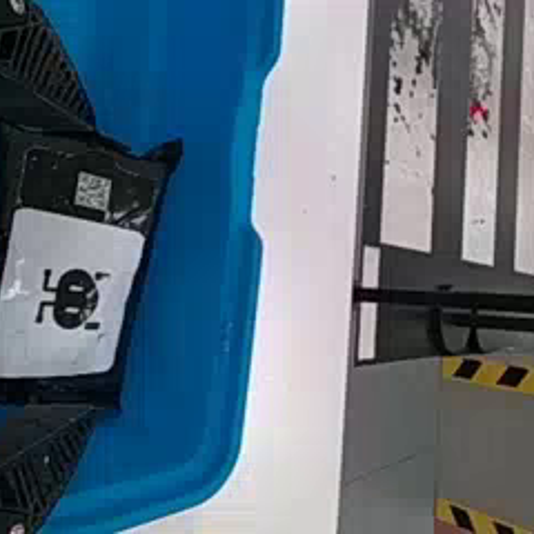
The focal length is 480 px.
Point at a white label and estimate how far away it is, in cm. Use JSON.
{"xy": [72, 259], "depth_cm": 19.8}
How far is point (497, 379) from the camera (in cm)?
202.3
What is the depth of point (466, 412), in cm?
209.1
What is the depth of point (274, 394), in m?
0.339
